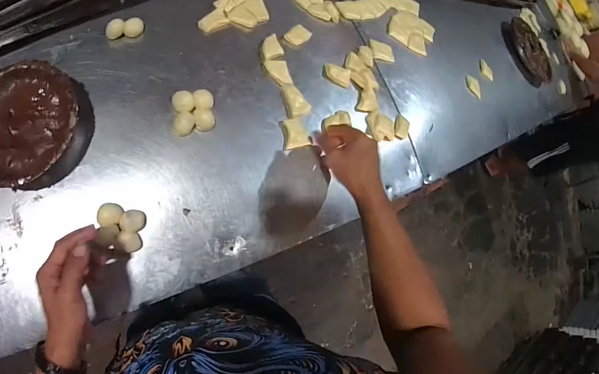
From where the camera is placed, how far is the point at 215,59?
1.679 feet

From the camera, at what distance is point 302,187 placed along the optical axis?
0.530m

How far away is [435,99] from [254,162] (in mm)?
432

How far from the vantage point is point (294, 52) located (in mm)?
561

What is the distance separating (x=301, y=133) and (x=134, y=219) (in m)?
0.276

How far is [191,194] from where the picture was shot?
0.467 meters

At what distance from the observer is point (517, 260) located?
182.3cm

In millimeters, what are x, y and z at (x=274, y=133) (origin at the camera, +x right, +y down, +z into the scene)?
(-37, -82, 527)

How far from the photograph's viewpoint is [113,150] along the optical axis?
16.98 inches

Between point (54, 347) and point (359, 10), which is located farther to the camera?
point (359, 10)

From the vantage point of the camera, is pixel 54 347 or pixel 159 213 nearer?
pixel 54 347

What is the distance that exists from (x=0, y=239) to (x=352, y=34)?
0.694 meters

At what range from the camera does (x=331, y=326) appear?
4.459 feet

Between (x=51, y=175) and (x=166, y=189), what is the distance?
172mm

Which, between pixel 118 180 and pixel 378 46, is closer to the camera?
pixel 118 180

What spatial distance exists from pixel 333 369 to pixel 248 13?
544 millimetres

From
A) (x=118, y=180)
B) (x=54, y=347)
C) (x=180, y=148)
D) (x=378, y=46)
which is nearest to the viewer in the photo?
(x=54, y=347)

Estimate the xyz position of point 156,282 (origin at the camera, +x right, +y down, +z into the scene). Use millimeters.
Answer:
(-191, 129, 427)

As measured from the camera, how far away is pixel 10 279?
13.33 inches

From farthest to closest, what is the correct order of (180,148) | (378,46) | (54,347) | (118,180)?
(378,46) > (180,148) > (118,180) > (54,347)

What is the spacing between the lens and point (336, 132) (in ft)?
1.649

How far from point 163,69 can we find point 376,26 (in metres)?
0.437

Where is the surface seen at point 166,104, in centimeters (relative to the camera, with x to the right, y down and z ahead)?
(-19.0, -12.5, 47.2)
